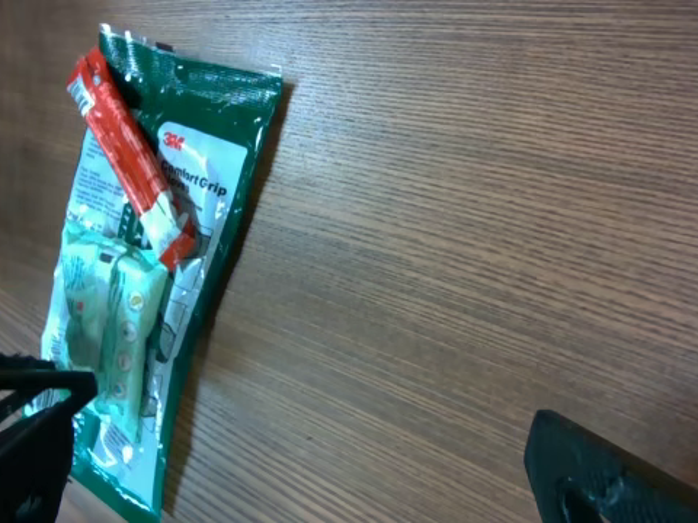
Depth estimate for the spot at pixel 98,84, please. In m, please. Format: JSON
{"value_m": 0.27}
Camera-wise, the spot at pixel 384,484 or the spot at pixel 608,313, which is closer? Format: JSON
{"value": "spot at pixel 608,313"}
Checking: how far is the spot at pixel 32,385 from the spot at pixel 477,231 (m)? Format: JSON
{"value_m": 0.23}
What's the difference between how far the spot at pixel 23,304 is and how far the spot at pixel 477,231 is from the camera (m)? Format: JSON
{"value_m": 0.13}
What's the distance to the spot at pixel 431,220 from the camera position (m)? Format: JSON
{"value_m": 0.22}
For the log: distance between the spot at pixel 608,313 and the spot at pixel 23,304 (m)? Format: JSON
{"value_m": 0.39}
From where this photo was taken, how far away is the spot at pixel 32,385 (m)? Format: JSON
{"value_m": 0.23}
